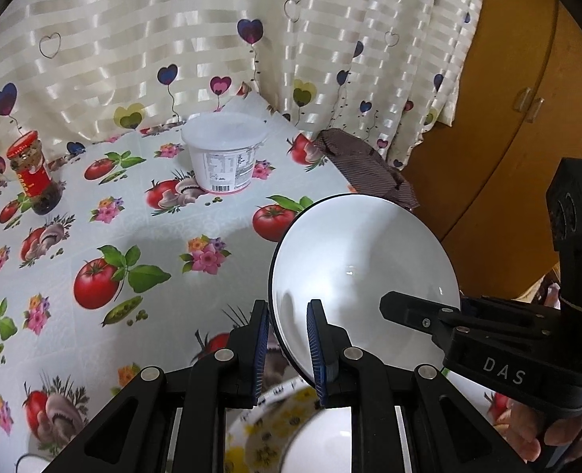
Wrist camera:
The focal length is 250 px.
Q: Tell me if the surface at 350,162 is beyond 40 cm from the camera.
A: yes
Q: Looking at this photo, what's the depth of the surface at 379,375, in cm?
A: 6.5 cm
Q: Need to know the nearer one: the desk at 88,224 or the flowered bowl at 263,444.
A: the flowered bowl
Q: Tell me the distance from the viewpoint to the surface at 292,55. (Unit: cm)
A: 39.8 cm
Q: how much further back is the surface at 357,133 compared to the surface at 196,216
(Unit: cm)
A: 48.4 cm
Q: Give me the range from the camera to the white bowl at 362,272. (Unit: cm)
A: 16.9 cm
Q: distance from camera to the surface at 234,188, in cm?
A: 33.6 cm
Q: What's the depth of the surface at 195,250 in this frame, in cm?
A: 27.1 cm
